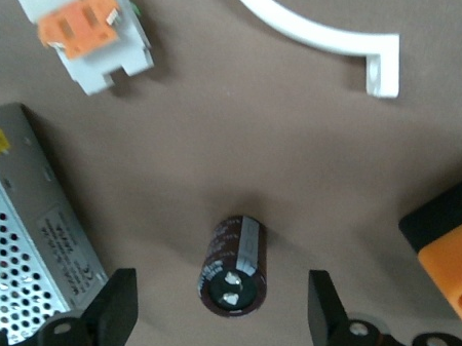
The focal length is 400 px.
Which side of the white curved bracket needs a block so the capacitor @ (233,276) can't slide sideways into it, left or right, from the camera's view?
left
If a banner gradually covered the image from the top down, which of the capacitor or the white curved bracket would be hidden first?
the white curved bracket
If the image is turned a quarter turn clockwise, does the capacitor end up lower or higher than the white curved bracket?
higher
